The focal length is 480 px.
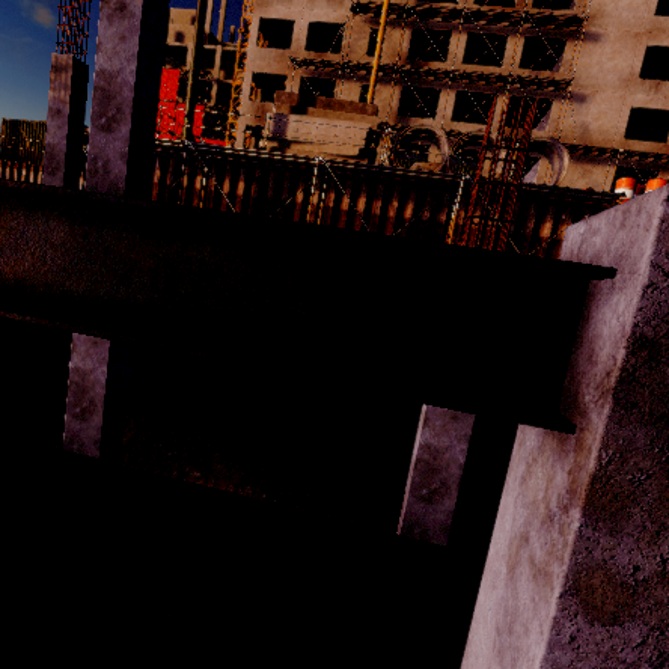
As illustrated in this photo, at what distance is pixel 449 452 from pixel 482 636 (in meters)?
4.66

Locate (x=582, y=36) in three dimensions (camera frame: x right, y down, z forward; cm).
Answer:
(1645, -1978, 3395)

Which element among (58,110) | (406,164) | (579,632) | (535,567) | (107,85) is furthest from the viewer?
(406,164)

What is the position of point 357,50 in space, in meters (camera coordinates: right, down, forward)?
(1.65, -21.54, 37.93)

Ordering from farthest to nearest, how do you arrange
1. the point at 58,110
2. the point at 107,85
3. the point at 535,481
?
the point at 58,110
the point at 107,85
the point at 535,481

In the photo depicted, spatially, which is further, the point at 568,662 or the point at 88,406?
the point at 88,406

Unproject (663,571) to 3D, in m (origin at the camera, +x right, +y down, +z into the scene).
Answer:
(0.67, 0.49, 0.99)

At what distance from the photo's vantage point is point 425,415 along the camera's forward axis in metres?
6.04

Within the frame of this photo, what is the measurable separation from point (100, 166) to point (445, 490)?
20.4ft

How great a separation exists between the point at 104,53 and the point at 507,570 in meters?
7.42

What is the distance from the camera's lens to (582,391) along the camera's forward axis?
3.69 feet

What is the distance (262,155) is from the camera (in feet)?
45.9

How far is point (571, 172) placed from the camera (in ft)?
119

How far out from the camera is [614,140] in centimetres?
3571

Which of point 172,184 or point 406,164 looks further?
point 406,164

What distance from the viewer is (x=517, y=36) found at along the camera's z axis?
3592cm

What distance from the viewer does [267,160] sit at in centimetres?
1508

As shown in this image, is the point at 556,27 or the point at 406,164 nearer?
the point at 406,164

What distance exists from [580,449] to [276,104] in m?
20.5

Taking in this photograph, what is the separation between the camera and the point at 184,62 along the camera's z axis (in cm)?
6879

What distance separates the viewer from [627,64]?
35251 mm

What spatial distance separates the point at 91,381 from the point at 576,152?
126ft

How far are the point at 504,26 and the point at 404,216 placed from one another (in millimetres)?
29413
